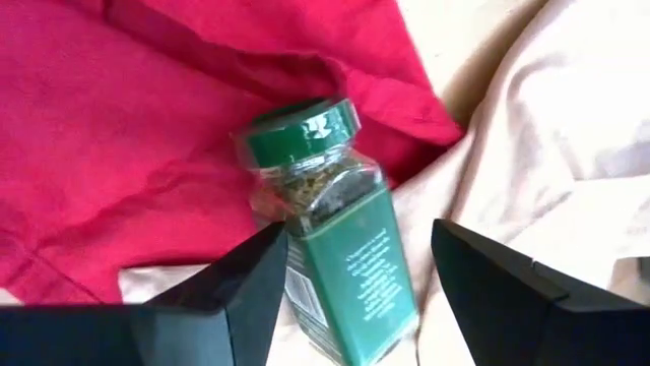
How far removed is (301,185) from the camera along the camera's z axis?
0.111 metres

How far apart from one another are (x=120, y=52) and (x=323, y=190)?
78 mm

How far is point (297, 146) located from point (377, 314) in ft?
0.237

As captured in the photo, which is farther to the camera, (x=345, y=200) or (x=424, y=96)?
(x=424, y=96)

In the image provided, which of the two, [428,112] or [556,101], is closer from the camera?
[428,112]

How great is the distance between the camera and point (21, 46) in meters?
0.094

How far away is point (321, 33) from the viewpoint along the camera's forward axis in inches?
4.96

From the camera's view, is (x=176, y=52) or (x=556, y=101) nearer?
(x=176, y=52)

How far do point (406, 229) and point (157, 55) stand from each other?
127 mm

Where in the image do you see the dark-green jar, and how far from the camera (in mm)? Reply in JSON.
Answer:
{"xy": [335, 244], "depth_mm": 115}

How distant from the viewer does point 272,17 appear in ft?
0.379

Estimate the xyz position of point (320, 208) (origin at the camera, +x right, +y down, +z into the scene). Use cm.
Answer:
(-0.1, 0.8, 11.1)

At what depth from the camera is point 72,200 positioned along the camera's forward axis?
0.121m

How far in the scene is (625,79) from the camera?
196 mm

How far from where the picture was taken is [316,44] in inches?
4.97

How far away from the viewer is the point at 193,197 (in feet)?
0.456

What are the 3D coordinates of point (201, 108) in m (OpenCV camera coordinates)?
(-0.045, -0.028, 0.123)

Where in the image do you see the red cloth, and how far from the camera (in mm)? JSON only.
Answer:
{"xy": [123, 122], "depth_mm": 115}

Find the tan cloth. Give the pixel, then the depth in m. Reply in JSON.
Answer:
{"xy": [548, 153], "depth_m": 0.164}

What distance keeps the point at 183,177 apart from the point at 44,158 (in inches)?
1.75
